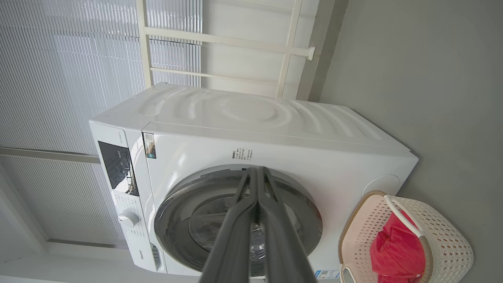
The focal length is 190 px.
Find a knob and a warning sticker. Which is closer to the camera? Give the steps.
Knob: at (128, 218), depth ≈ 54.4 cm
Warning sticker: at (243, 153), depth ≈ 44.1 cm
Compare the depths: 44.1 < 54.4
Answer: warning sticker
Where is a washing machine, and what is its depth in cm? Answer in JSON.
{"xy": [184, 136], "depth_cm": 42.3}
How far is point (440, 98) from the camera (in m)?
0.431
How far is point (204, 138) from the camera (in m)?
0.425
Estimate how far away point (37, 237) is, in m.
1.762
